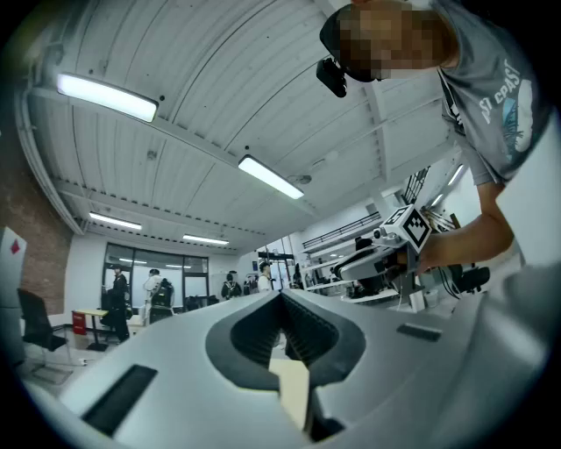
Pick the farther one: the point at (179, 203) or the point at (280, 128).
The point at (179, 203)
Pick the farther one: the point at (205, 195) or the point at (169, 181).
The point at (205, 195)
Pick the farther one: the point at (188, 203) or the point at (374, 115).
The point at (188, 203)
